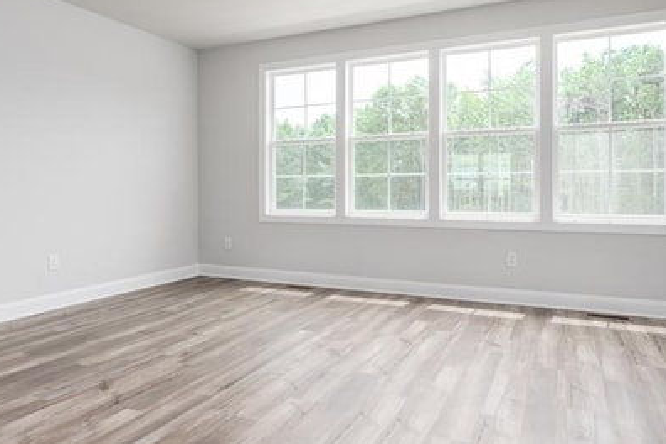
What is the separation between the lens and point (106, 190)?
16.1 feet

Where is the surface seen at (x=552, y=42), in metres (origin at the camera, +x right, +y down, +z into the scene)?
(1.93, -1.58, 4.32)

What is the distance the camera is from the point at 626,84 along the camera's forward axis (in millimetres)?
4154

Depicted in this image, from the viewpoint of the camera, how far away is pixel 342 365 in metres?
2.98

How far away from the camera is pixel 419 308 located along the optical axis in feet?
14.4

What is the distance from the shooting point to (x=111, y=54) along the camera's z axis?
490cm

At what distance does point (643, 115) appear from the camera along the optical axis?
13.5ft

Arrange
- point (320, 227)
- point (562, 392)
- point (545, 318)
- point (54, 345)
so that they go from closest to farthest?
point (562, 392)
point (54, 345)
point (545, 318)
point (320, 227)

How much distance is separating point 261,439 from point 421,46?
3992 mm

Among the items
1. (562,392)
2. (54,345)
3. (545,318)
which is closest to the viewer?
(562,392)

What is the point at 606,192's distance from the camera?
4262mm

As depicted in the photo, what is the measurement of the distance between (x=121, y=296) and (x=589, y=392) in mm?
4087

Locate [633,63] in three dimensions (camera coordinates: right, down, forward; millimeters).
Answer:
(2522, -1342, 4140)

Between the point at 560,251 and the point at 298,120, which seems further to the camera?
the point at 298,120

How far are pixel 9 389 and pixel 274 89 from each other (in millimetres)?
4069

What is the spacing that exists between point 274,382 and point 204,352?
28.2 inches

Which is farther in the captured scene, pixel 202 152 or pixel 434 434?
pixel 202 152

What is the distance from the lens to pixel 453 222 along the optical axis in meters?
4.78

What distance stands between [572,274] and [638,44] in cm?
202

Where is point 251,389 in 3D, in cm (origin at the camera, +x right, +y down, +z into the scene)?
(-43, 88, 263)

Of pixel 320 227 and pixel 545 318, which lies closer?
pixel 545 318

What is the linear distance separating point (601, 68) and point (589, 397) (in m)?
2.96

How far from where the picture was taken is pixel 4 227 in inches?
157
